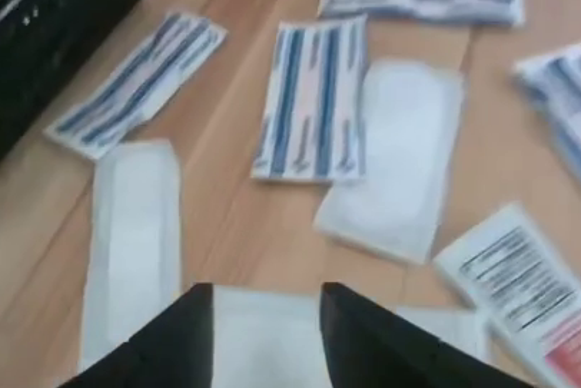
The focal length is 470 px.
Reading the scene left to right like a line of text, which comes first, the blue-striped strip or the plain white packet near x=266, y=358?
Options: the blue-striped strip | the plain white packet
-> the blue-striped strip
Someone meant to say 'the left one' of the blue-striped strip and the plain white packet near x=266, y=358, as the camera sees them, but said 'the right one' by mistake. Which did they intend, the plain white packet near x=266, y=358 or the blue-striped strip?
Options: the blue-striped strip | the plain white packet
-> the blue-striped strip
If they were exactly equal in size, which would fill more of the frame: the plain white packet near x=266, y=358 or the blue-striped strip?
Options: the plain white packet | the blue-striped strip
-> the plain white packet
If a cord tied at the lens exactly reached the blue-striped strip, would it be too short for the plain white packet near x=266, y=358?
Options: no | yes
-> no
